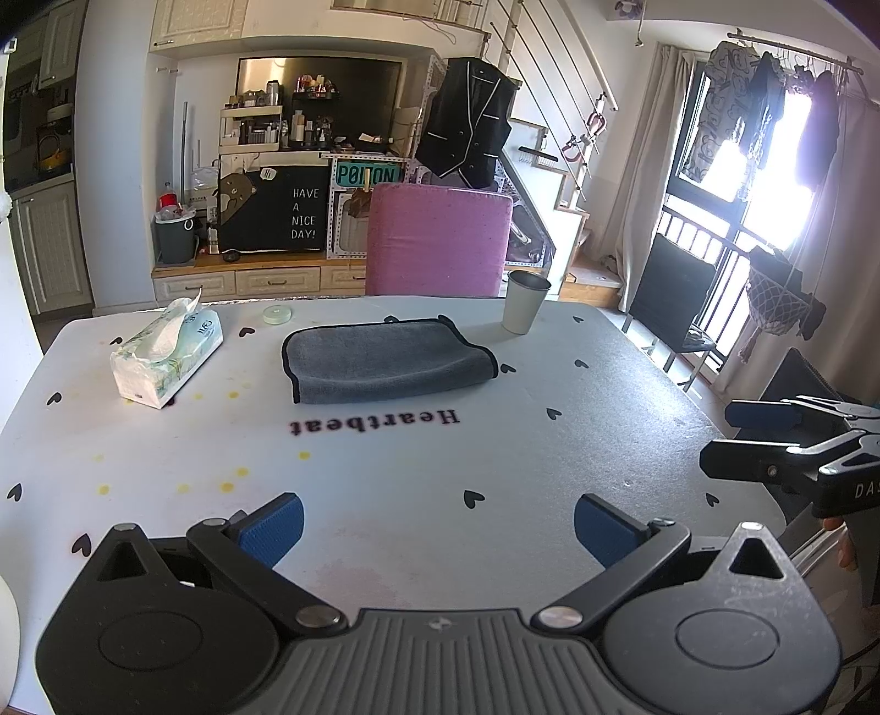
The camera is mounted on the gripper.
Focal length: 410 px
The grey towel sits 611 millimetres from the camera.
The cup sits 687 millimetres from the camera.
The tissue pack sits 429 millimetres from the camera.
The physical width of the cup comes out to 64 millimetres.
